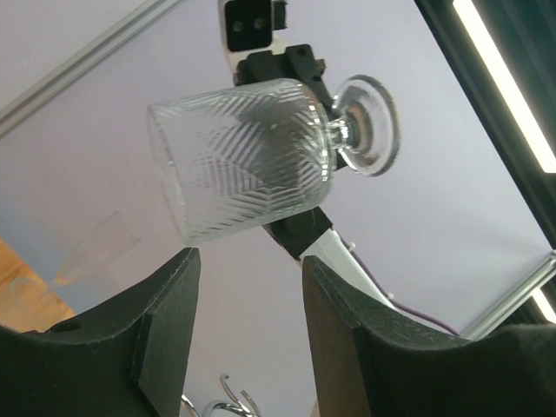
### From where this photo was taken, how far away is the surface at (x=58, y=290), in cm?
It's 71.0 centimeters away.

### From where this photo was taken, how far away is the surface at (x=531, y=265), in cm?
It's 98.9 centimeters away.

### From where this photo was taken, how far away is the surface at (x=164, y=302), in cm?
It's 9.1 centimeters away.

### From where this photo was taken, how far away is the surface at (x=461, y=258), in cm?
It's 93.3 centimeters away.

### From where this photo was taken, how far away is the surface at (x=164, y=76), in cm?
It's 71.3 centimeters away.

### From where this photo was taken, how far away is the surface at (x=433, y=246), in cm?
It's 90.8 centimeters away.

